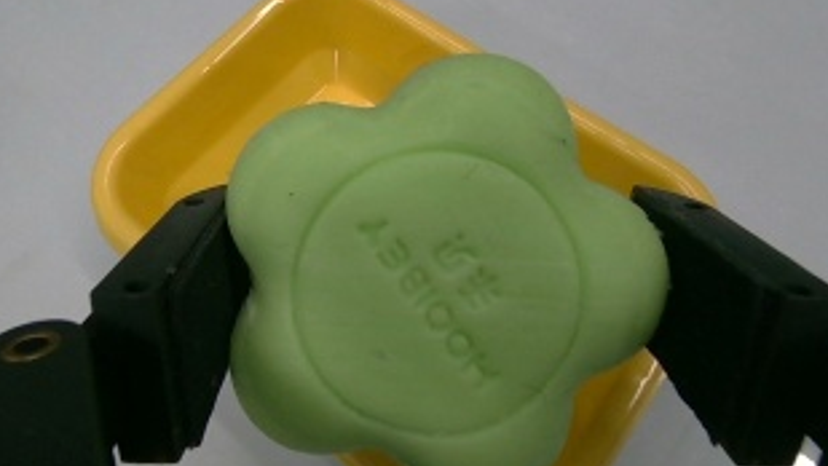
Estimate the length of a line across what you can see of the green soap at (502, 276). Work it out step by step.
Actual size ≈ 5.4 cm
Edge pixels: (254, 281), (666, 273)
Apparent size = √((666 - 254)² + (281 - 273)²) = 412 px
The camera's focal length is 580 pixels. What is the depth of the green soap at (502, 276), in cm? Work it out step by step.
Distance from the camera = focal length · actual size / apparent size = 580 · 5.4 / 412 = 7.6 cm
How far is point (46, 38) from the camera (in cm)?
20.4
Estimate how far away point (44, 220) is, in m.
0.17
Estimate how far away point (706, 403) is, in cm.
7.6
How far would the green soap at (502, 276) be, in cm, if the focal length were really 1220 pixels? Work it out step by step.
Distance from the camera = focal length · actual size / apparent size = 1220 · 5.4 / 412 = 16.0 cm
